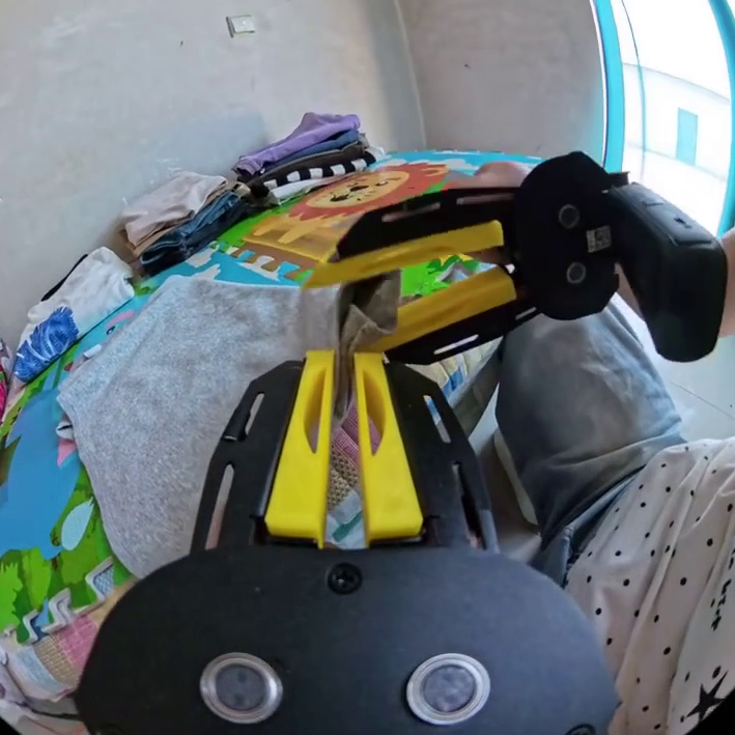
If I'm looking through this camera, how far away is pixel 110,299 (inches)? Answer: 18.6 in.
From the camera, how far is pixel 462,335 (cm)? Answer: 12.9 cm.
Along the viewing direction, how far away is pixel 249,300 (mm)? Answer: 324 mm.
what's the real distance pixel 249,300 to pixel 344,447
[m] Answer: 0.209 m.
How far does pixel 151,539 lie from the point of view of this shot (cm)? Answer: 16.1 cm.
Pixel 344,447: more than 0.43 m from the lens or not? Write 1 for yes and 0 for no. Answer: 0
